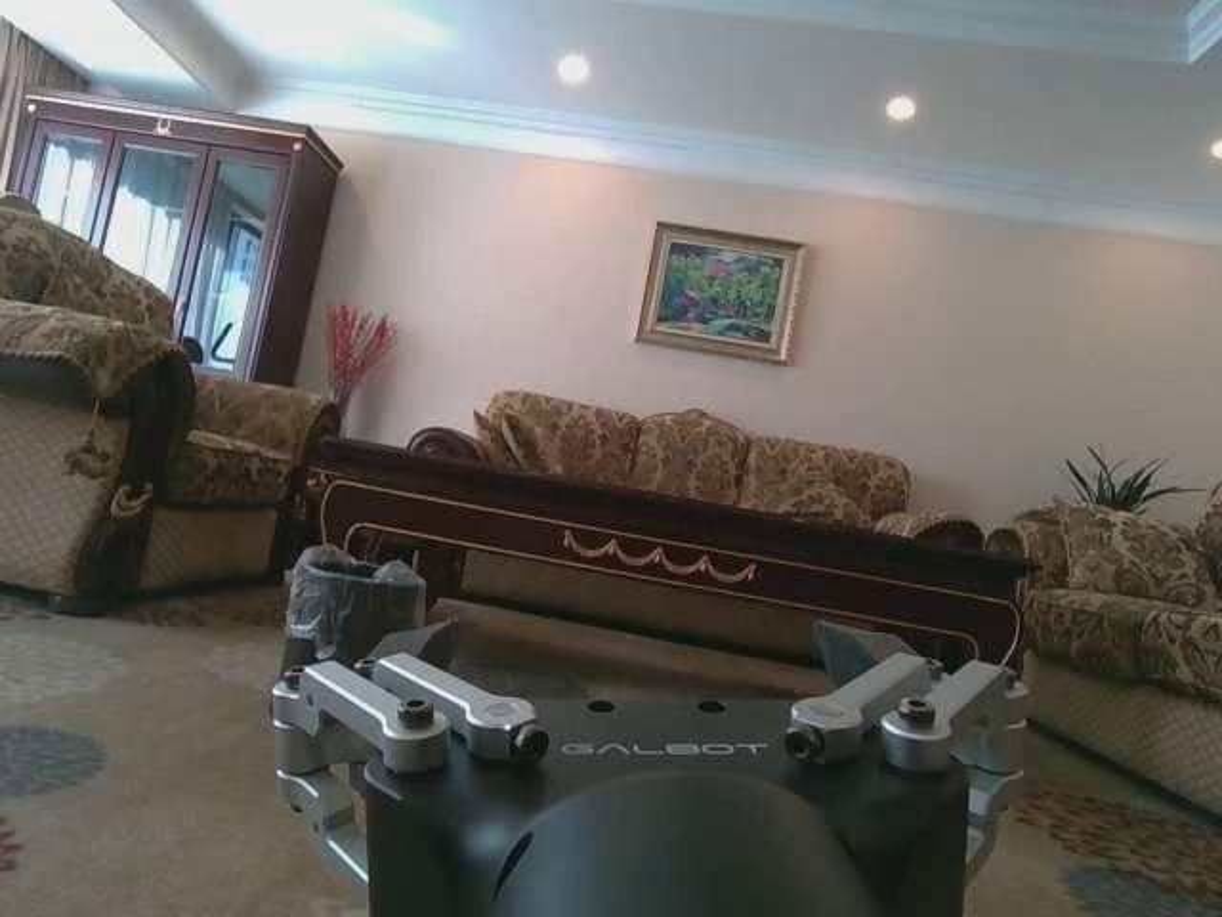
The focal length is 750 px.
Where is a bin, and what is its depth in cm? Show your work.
Position in the image: (350, 600)
Edges: (287, 606), (424, 606)
Span in pixels = 424 − 287 = 137 px
Actual span ≈ 23.3 cm
Depth = focal length × actual span ÷ span in pixels = 750 × 23.3 ÷ 137 = 127.6 cm
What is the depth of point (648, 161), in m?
4.040
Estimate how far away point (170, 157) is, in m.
3.809
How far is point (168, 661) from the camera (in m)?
1.479
